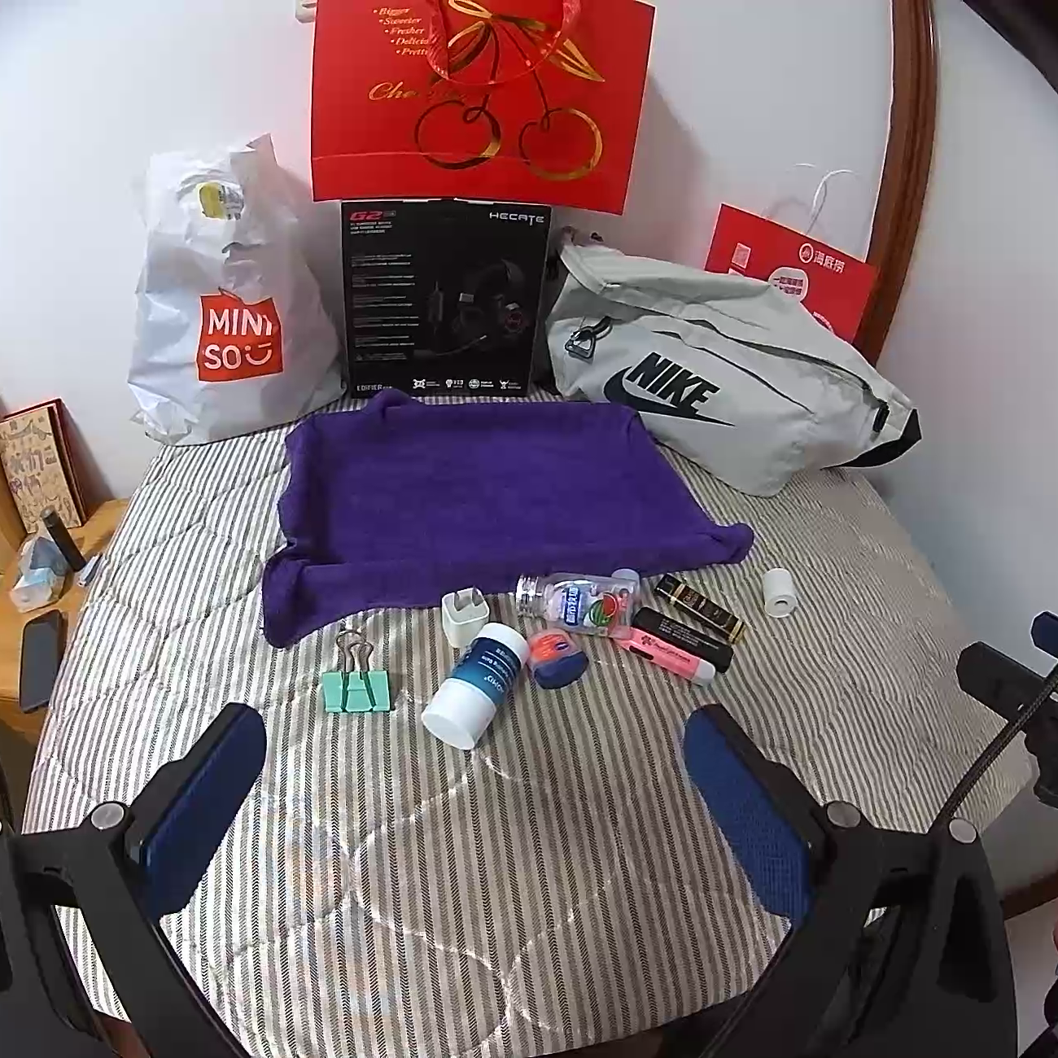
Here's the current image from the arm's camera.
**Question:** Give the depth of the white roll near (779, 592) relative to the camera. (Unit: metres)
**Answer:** Close to 0.355 metres.

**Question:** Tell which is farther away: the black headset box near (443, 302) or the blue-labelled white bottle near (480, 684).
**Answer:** That's the black headset box.

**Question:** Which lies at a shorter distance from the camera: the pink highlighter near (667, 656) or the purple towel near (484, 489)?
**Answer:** The pink highlighter, I think.

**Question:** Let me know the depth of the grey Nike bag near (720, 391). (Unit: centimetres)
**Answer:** Somewhere near 43.3 centimetres.

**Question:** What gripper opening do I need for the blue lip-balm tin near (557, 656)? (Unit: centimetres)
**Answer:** Around 3.6 centimetres, I'd say.

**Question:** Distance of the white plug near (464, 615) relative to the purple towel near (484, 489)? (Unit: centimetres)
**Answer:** It comes to 15.7 centimetres.

